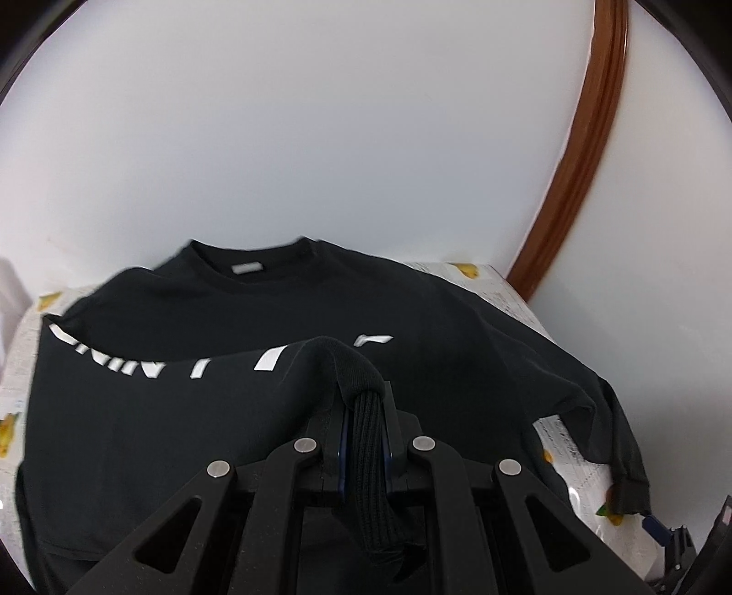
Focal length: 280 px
Q1. Less than 55 cm from the camera: is that where the surface at 498,125 is?
A1. yes

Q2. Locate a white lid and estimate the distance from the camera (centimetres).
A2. There isn't a white lid in this view.

Q3. How far into the scene is the surface at 345,92, counting from the camera (centimetres)?
A3. 23.9 cm

Q4. is the black sweatshirt @ 283,292 behind the surface at 420,392 depth-wise
A4. yes

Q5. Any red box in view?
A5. no

